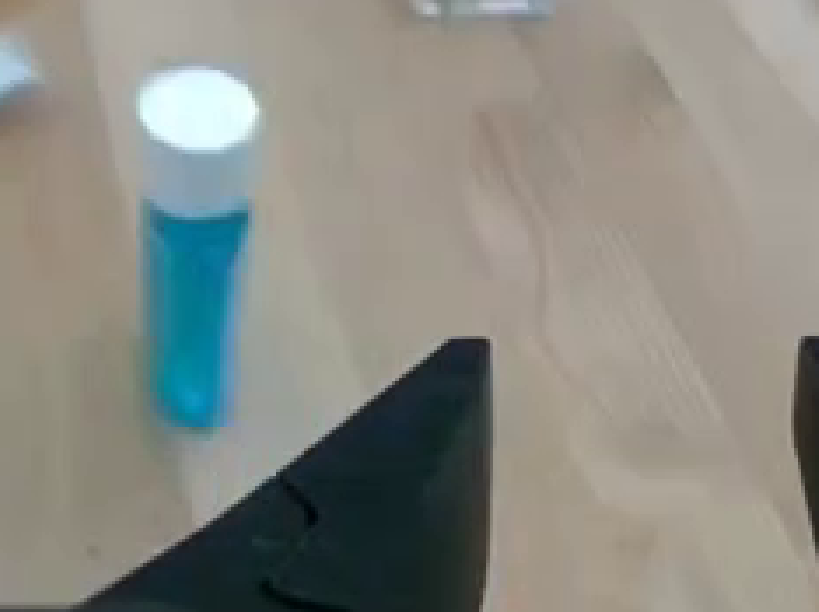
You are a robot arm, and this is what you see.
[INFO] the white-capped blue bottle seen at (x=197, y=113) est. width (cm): 2.0
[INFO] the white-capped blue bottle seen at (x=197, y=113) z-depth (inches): 8.4
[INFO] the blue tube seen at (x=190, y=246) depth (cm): 22.4
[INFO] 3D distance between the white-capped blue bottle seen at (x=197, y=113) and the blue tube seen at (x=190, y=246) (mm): 29
